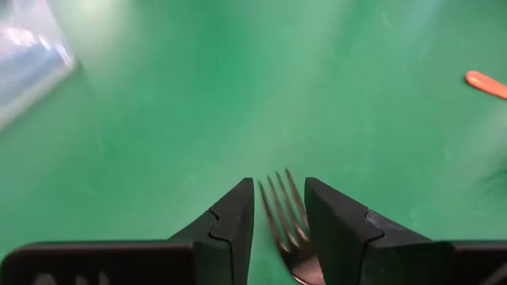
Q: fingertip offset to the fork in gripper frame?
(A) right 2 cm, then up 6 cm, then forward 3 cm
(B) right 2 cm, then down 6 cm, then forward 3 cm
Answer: B
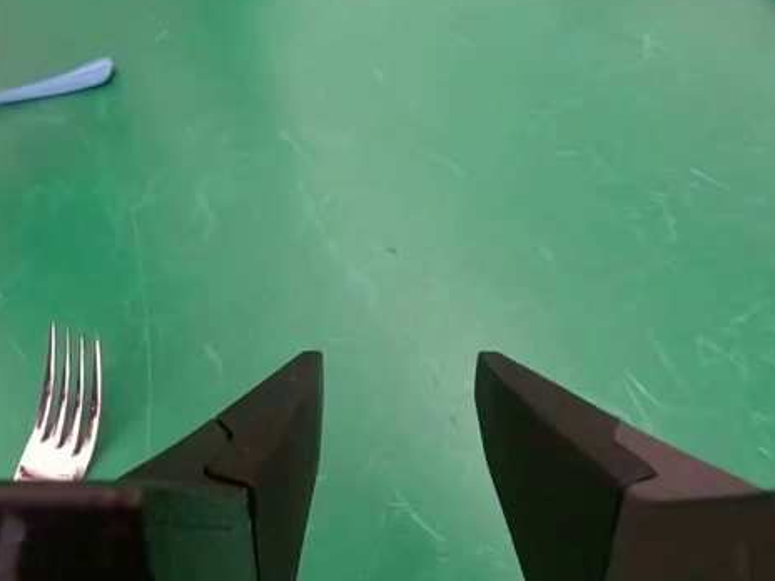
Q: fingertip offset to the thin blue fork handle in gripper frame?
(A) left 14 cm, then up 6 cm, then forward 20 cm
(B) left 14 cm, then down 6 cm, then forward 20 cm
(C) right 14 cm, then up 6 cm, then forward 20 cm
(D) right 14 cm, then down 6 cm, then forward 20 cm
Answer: A
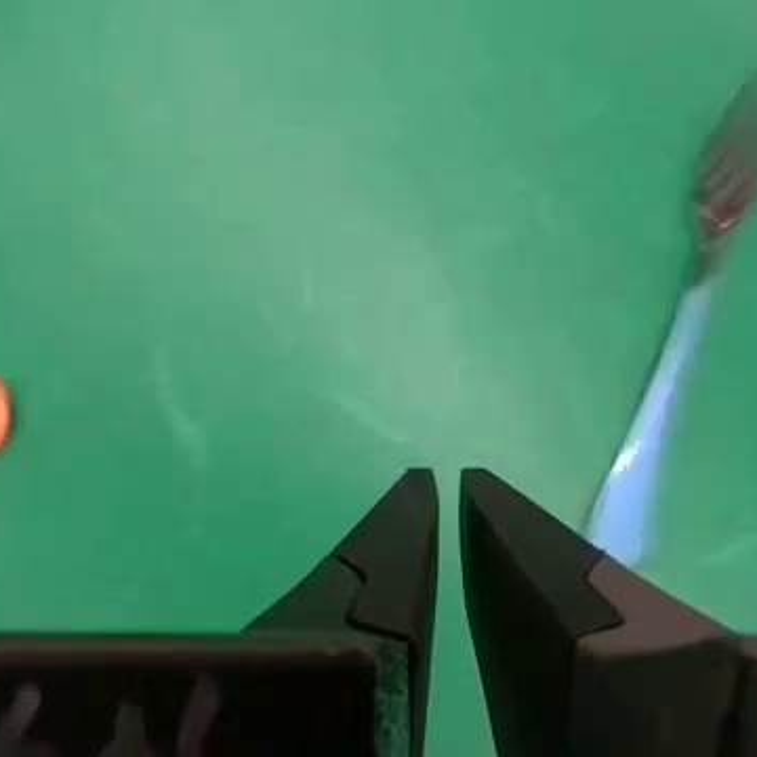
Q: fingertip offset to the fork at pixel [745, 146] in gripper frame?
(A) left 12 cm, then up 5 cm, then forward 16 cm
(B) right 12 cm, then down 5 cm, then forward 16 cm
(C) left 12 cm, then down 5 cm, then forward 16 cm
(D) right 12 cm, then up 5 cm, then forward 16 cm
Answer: D
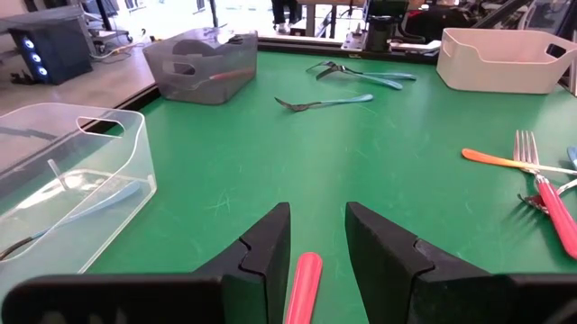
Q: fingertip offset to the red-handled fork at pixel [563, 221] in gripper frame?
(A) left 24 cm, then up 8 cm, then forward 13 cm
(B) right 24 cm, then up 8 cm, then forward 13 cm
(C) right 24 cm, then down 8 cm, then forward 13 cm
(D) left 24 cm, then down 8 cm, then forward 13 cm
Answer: C
